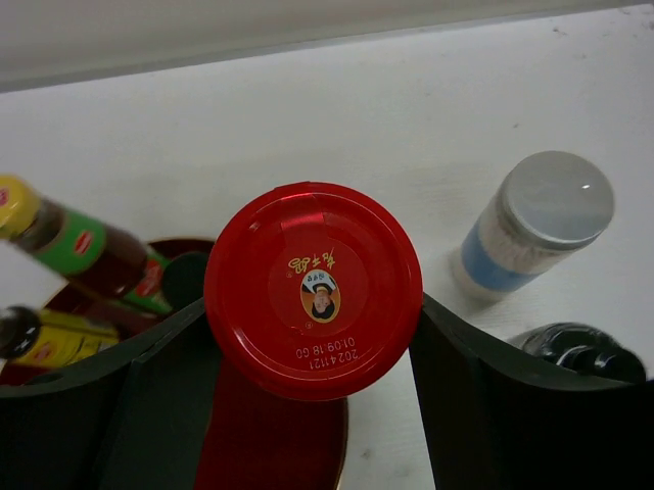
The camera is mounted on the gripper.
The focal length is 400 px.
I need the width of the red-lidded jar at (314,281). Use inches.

2.5in.

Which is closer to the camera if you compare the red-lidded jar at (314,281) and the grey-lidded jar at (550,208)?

The red-lidded jar.

